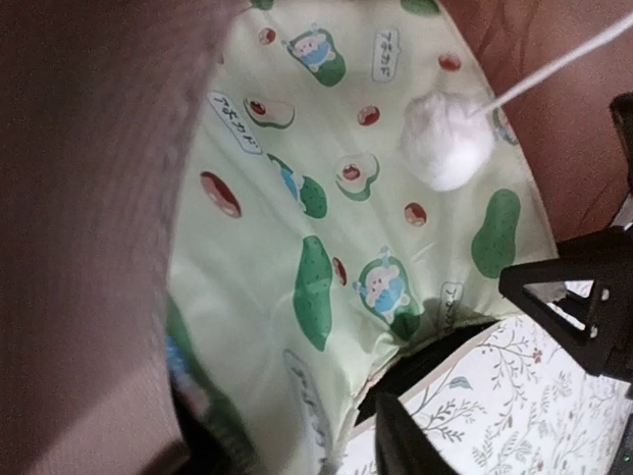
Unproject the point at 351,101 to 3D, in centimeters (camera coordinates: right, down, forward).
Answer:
(2.3, -8.9, 21.4)

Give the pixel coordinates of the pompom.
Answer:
(446, 142)

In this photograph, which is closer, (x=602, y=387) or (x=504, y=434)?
(x=504, y=434)

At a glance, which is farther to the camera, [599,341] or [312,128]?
[312,128]

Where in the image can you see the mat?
(329, 250)

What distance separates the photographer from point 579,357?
0.447ft

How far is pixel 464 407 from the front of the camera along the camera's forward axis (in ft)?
0.760

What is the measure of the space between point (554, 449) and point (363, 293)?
0.288 meters

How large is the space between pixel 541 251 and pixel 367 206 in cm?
11.6

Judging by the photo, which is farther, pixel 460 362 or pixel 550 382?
pixel 550 382

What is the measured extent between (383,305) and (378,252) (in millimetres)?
35

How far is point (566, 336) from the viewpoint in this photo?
14.4cm

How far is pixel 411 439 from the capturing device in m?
0.068

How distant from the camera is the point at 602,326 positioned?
125 millimetres

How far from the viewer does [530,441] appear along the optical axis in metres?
0.247

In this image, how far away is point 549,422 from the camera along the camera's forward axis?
26.6 cm

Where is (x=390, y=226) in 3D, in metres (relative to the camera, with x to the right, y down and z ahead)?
(0.049, -0.007, 0.224)

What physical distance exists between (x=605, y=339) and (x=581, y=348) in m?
0.015

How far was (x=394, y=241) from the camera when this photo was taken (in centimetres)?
22.5
